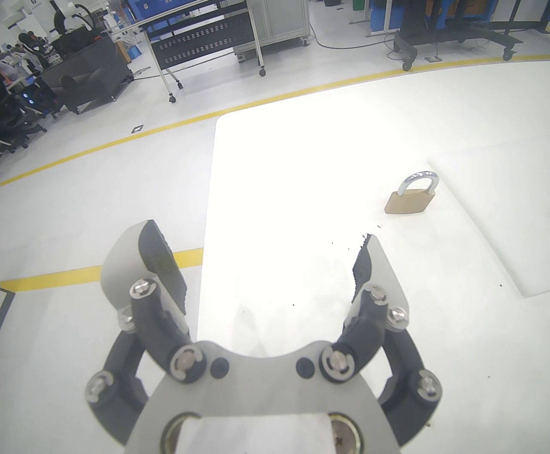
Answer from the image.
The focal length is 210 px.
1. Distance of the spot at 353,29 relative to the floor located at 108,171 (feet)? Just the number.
11.5
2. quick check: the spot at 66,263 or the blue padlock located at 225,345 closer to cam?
no blue padlock visible
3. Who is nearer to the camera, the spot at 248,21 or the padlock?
padlock
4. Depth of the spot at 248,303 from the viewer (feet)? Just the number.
0.7
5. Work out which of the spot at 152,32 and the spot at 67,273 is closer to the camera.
spot at 67,273
